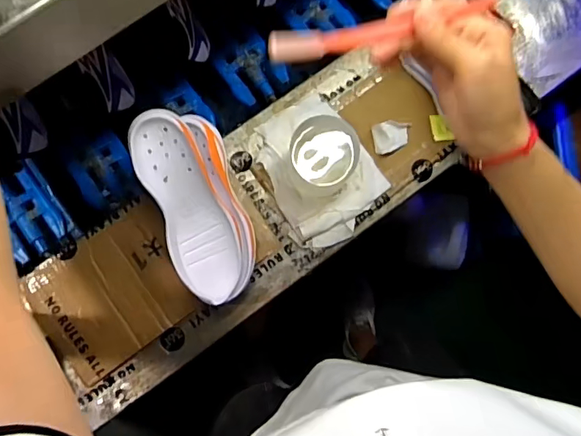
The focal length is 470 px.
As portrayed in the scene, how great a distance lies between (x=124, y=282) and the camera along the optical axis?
66.6cm

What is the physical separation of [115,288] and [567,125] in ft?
2.94

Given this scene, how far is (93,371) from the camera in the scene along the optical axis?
0.65 meters

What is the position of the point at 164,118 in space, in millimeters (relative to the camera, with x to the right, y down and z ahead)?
(-154, -122, 580)

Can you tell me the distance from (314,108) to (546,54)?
0.38 metres

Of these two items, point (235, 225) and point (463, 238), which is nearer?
point (235, 225)

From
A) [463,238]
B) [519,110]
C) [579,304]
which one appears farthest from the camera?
[463,238]

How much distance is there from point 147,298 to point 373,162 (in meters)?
0.38

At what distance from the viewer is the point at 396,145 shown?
27.34 inches

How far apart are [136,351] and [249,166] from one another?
30.6 centimetres

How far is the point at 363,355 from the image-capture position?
1304 mm

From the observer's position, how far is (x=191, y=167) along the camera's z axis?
0.60 metres

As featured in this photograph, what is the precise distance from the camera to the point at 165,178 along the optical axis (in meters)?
0.60

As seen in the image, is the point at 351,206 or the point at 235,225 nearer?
the point at 235,225

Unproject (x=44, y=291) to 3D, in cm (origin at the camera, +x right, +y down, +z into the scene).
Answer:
(-34.4, 10.3, 66.3)

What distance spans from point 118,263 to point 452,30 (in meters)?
0.53

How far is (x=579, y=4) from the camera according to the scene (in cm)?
76.2

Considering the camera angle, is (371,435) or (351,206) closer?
(371,435)

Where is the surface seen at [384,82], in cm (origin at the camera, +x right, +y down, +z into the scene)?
(14.0, -20.2, 70.8)

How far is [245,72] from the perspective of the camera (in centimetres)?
75.5

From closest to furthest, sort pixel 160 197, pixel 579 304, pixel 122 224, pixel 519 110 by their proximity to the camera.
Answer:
1. pixel 519 110
2. pixel 579 304
3. pixel 160 197
4. pixel 122 224

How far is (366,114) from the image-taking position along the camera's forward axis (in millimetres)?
720

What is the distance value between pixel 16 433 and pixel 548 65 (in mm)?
827
